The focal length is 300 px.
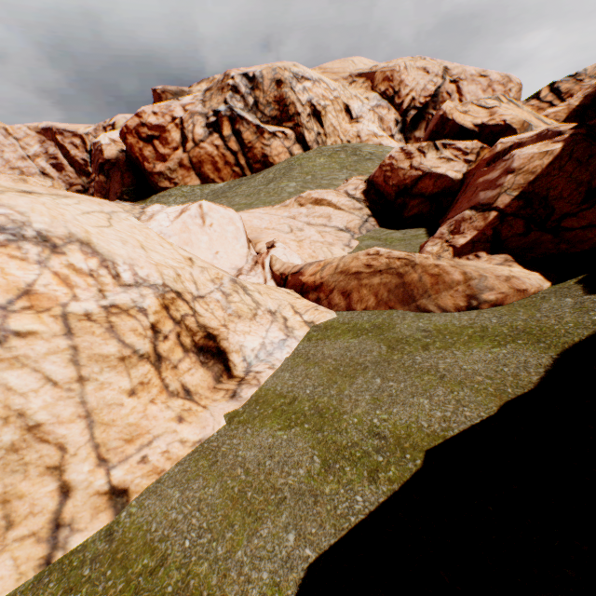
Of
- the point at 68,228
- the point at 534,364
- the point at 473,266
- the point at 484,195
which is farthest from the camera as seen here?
the point at 484,195

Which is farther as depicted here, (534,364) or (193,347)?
(193,347)

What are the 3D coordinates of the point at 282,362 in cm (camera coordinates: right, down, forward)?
(-38, 161, 741)

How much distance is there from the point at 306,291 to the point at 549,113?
35582mm

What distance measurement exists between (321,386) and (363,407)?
3.51 feet

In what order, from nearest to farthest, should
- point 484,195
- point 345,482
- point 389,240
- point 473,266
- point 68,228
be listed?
1. point 345,482
2. point 68,228
3. point 473,266
4. point 484,195
5. point 389,240

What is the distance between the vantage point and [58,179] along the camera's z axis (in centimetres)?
5769

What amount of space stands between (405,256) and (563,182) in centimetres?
573

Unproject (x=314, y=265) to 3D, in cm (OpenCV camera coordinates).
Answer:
(58, -114, 1062)

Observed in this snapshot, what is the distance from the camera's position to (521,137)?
1372 centimetres

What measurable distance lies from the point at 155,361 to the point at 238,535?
129 inches

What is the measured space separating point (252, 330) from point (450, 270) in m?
5.34

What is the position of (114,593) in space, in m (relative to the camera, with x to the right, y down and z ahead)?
(-2.25, 3.61, 3.64)

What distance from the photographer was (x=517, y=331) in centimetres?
591

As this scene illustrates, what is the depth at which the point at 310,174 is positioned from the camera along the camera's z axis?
30484mm

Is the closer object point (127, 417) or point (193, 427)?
point (127, 417)

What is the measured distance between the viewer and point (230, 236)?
12.2 m

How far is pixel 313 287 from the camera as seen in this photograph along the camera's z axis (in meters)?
9.98

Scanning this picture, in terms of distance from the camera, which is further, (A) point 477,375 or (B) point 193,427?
(B) point 193,427

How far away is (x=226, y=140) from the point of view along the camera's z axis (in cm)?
4044

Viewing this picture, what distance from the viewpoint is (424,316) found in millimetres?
7492

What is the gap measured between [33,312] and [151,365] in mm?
1984

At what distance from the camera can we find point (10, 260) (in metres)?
4.85
